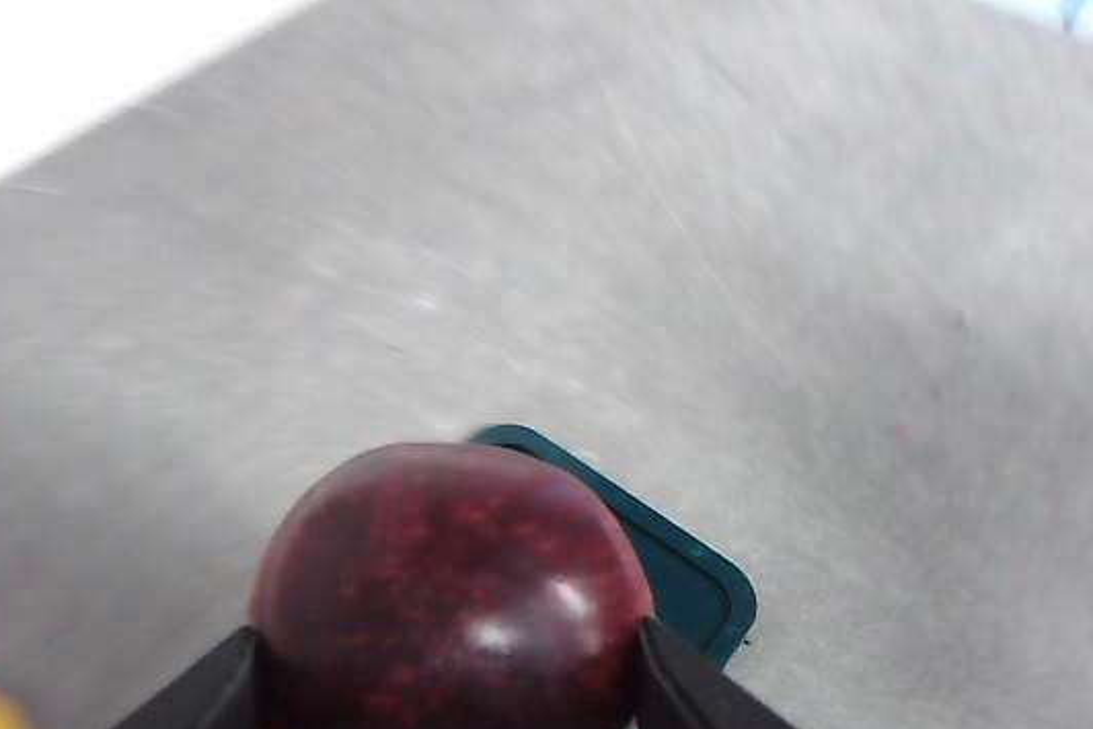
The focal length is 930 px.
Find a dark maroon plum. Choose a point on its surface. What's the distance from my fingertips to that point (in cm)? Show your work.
Where the fingertips would meet: at (458, 650), depth ≈ 12.3 cm
Dark maroon plum: at (450, 598), depth ≈ 11.2 cm
Forward = object depth - fingertip depth = 11.2 - 12.3 = -1.1 cm
Right of the fingertips ≈ -0.1 cm
Down from the fingertips ≈ -0.9 cm
Distance = √(forward² + right² + down²) = √((-1.1)² + (-0.1)² + (-0.9)²) = 1.4 cm
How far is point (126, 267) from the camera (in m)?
0.555
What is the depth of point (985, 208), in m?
0.611
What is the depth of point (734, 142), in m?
0.643
